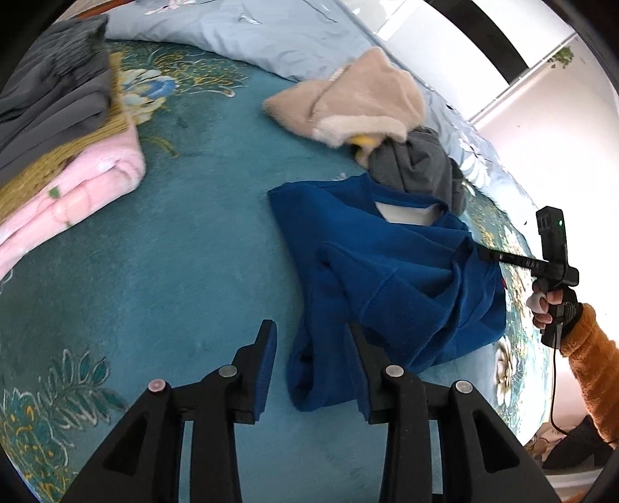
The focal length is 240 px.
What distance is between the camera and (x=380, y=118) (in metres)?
0.303

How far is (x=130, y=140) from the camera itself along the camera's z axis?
5.90 inches

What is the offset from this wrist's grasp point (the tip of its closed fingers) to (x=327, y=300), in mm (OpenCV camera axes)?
(16, -7, 65)

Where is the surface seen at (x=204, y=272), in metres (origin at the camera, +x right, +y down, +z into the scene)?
(-0.086, 0.004, 0.184)

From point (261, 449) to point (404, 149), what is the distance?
41.7 centimetres

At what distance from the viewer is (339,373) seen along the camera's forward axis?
172 mm

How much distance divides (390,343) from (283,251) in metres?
0.129

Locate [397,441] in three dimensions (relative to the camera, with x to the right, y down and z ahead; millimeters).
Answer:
(23, 44, 46)

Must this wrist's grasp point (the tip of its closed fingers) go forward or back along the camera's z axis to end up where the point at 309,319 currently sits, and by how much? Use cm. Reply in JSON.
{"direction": "forward", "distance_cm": 6.3}

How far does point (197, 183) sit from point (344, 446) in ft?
0.961

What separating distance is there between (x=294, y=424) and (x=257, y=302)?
4.37 inches

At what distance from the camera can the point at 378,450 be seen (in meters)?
0.188

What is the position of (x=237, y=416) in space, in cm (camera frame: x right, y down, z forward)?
(-2.2, 4.7, 6.2)

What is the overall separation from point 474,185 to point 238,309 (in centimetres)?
76.7

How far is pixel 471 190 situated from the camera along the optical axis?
1.860 ft

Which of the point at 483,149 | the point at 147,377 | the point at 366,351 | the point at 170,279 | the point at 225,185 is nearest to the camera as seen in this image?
the point at 366,351

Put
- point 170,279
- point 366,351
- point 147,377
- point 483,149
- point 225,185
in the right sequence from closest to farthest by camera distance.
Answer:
1. point 366,351
2. point 147,377
3. point 170,279
4. point 225,185
5. point 483,149

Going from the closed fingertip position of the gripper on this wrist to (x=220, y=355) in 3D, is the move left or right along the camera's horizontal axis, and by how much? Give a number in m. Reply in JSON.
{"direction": "left", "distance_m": 0.068}

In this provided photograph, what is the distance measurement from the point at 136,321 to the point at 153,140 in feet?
0.655

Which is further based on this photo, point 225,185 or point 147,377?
point 225,185

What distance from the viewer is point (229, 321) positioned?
0.180 meters

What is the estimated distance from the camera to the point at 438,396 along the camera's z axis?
2.56 inches

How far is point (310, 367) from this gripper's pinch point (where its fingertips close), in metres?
0.073

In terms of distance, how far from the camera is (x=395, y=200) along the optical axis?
31.6cm

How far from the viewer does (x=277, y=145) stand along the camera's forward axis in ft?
0.909

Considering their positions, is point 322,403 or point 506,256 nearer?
point 322,403
